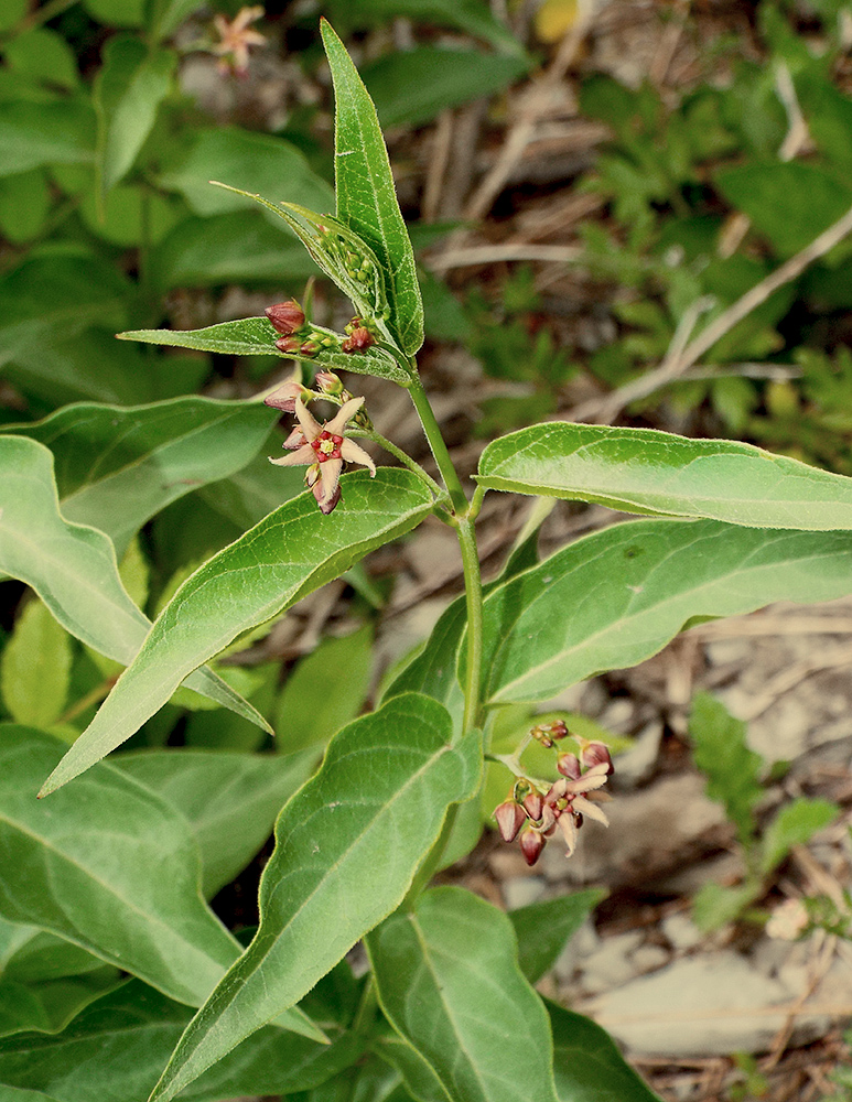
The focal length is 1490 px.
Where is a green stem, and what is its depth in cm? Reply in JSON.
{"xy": [472, 623], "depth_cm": 19.5}
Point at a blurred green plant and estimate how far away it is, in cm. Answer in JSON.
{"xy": [742, 811], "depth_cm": 28.2}
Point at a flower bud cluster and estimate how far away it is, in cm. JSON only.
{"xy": [557, 797], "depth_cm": 18.7}
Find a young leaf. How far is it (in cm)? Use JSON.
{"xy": [249, 596], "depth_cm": 17.3}
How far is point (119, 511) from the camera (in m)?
0.230
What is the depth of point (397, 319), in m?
0.178
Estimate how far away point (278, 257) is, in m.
0.298
